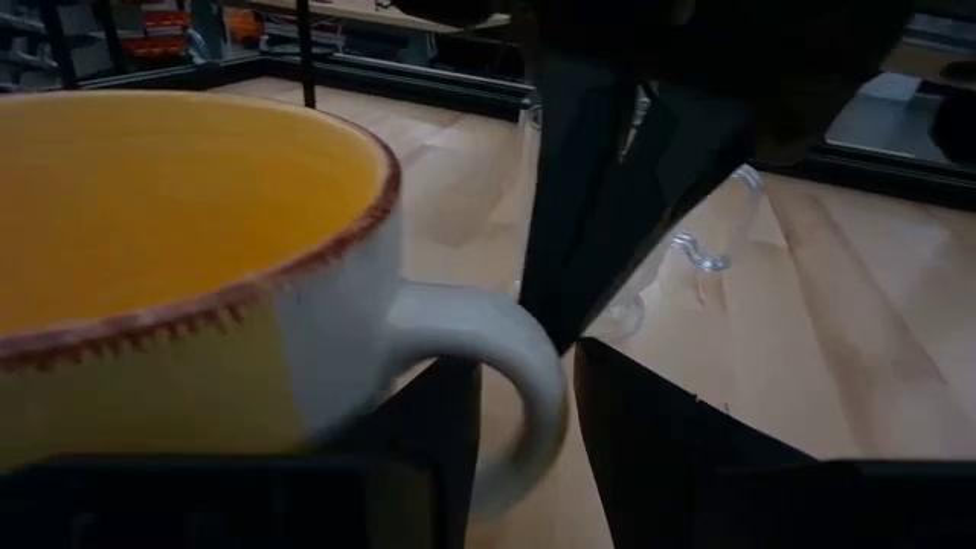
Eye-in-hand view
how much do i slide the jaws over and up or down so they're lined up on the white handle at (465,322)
Move 0.014 m left and 0.020 m up.

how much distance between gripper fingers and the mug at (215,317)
Approximately 0.071 m.

